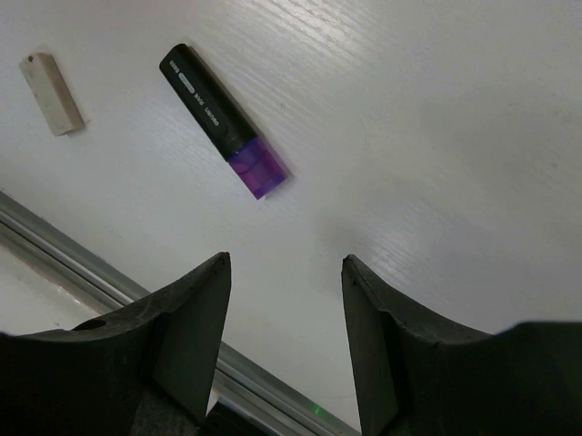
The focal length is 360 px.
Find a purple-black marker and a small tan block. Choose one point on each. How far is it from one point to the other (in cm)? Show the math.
Purple-black marker: at (243, 149), depth: about 22.1 cm
Small tan block: at (39, 68), depth: about 24.4 cm
Offset across the image: about 15.7 cm
Depth offset = 24.4 - 22.1 = 2.3 cm
Total distance = sqrt(offset across the image^2 + depth offset^2) = sqrt(15.7^2 + 2.3^2) = 15.9 cm
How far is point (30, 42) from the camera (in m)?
0.25
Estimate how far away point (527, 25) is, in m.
0.17
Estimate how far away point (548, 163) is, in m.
0.19
